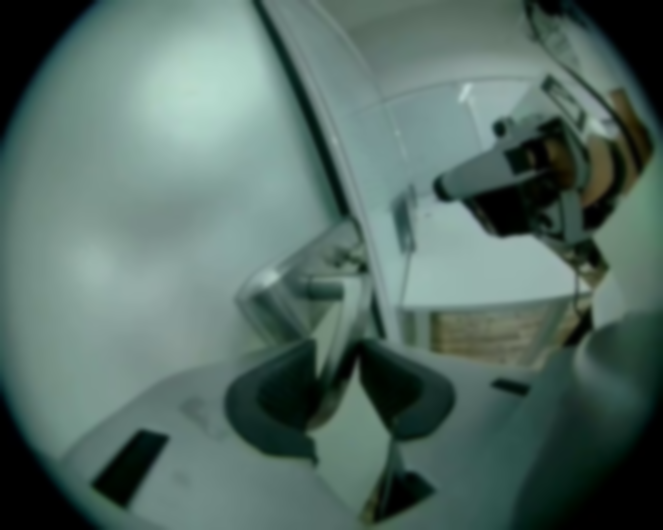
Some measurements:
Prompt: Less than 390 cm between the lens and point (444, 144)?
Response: Yes

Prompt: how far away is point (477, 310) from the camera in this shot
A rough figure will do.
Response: About 32 cm

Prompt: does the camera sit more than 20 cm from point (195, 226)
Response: No

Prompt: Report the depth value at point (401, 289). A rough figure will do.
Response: About 47 cm

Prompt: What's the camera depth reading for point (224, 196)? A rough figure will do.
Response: About 10 cm

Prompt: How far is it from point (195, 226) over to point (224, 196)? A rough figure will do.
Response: About 3 cm

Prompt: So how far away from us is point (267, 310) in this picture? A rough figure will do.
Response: About 12 cm

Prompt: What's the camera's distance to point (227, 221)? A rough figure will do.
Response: About 10 cm

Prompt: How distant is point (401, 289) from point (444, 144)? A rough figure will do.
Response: About 256 cm

